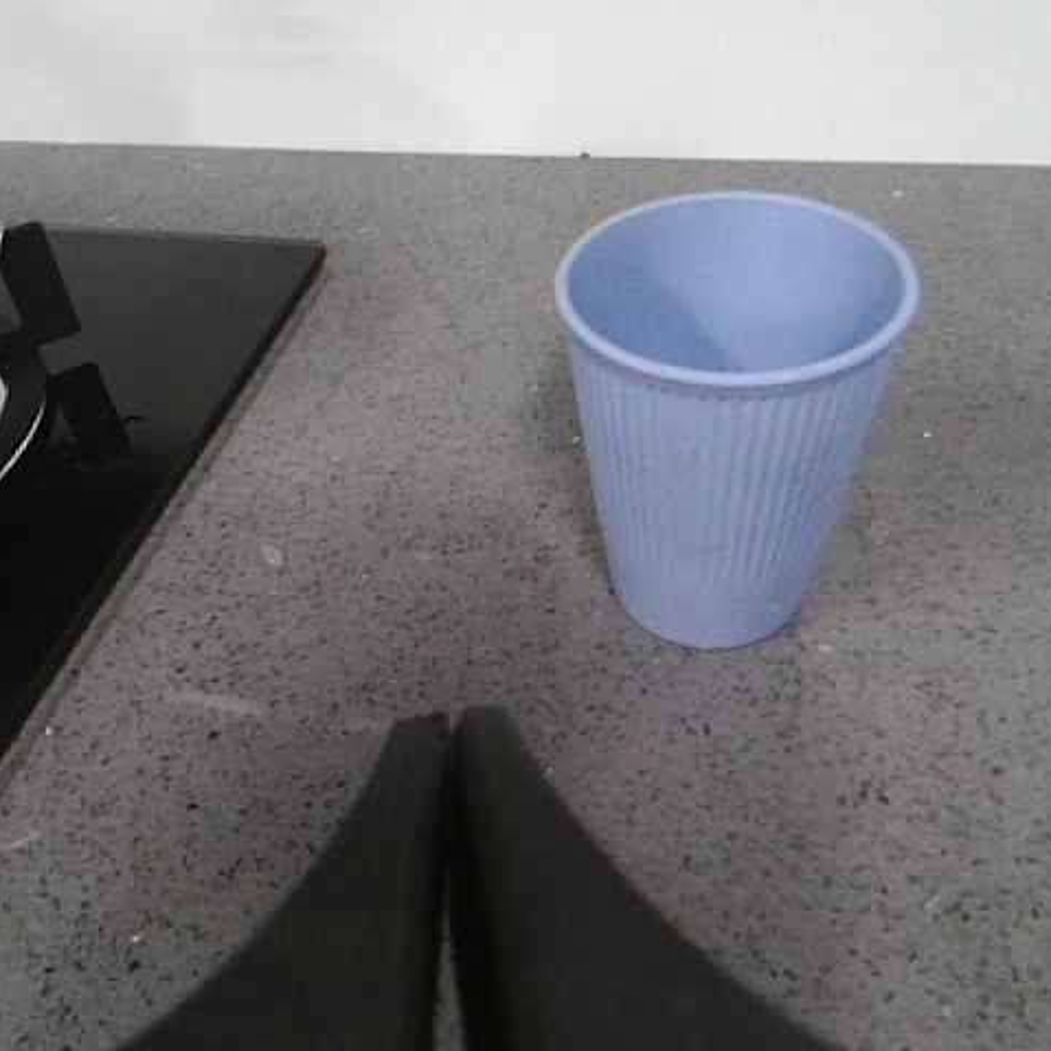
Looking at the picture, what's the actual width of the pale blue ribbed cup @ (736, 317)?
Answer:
Around 0.074 metres, I'd say.
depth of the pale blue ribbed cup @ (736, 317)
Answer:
Maybe 0.290 metres.
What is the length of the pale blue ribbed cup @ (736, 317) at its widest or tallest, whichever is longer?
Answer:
About 0.118 metres.
